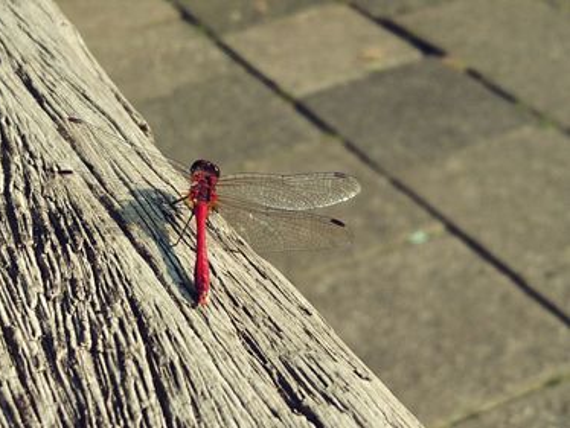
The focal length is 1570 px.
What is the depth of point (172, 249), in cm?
21.1
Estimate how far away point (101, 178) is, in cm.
22.1
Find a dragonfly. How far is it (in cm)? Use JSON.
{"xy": [262, 209], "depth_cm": 29.1}
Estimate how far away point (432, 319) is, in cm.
42.9
